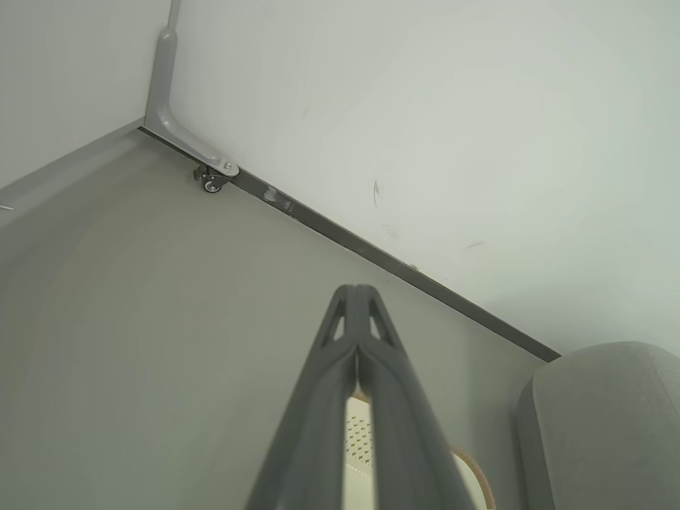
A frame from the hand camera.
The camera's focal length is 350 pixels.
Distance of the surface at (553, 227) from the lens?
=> About 739 mm
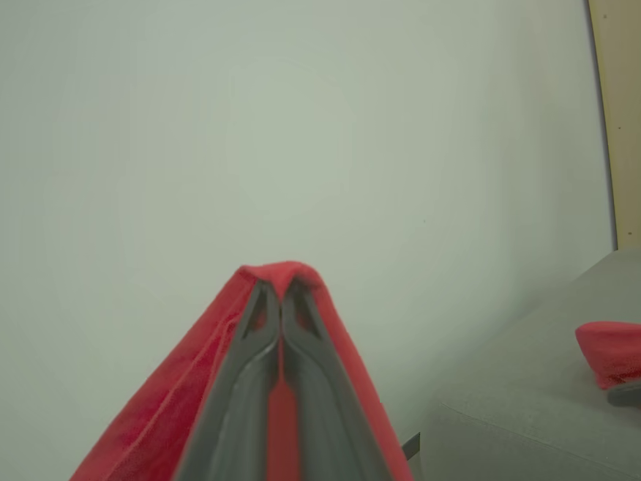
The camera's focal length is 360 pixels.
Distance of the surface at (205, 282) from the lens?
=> About 626 mm
